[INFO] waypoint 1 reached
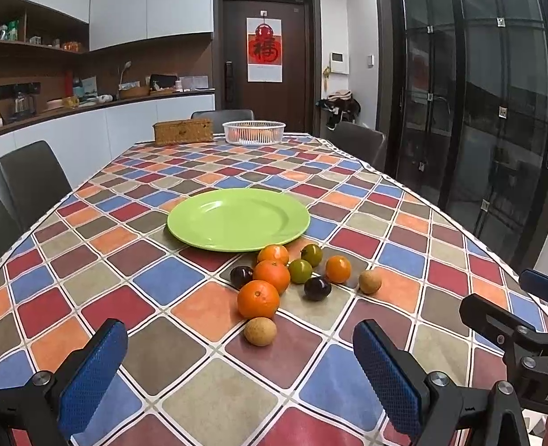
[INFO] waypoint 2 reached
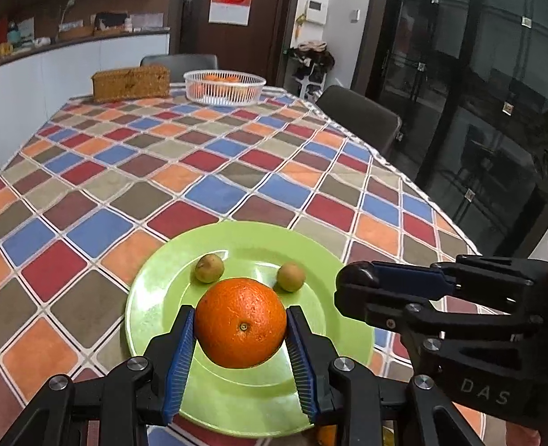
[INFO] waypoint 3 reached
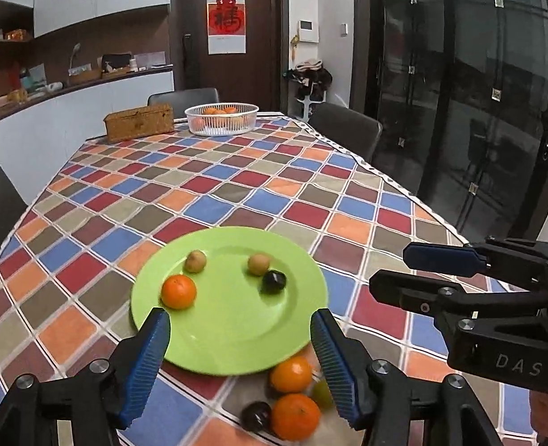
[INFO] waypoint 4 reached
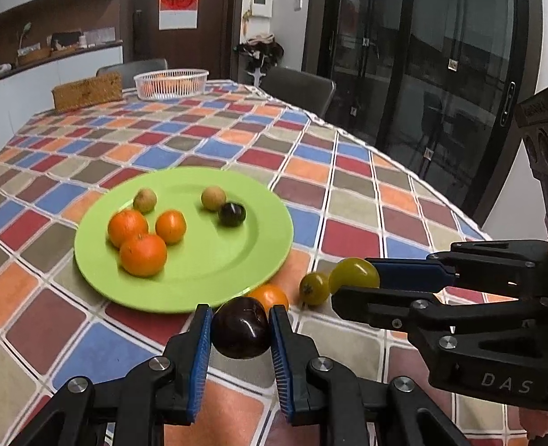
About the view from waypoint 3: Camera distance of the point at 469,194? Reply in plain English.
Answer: Close to 1.18 metres.
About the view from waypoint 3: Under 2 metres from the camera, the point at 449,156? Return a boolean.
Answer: true
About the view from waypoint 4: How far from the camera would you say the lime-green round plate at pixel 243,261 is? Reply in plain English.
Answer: Depth: 0.24 metres.
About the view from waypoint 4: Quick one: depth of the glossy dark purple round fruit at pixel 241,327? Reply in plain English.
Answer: The depth is 0.10 metres.
